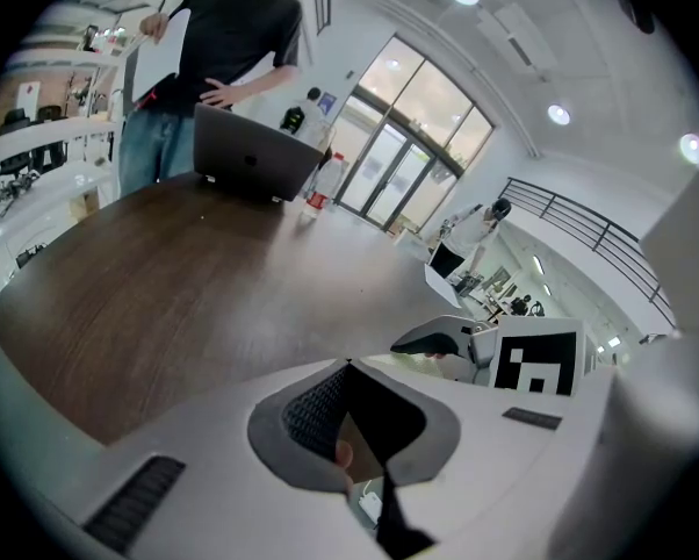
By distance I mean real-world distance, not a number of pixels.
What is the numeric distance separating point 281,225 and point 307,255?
0.120m

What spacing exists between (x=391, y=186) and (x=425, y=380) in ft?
16.037

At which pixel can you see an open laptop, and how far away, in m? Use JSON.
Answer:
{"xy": [250, 153], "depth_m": 0.321}

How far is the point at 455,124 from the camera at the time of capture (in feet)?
10.543

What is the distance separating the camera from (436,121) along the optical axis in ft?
10.459

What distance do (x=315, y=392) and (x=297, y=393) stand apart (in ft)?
0.036

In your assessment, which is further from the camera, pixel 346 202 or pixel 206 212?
pixel 346 202

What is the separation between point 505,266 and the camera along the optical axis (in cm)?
476.2

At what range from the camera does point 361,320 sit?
0.326m

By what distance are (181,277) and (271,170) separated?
0.340 m

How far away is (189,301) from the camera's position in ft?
0.566

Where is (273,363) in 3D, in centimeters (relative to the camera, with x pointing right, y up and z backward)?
(-8.8, -9.8, -18.5)

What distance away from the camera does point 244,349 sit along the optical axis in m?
0.177

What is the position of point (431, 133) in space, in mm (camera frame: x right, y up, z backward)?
(2076, 3659, -3369)

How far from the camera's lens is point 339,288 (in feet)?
1.186

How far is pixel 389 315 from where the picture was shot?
385mm

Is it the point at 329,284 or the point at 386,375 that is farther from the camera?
the point at 329,284

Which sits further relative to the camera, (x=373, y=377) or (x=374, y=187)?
(x=374, y=187)
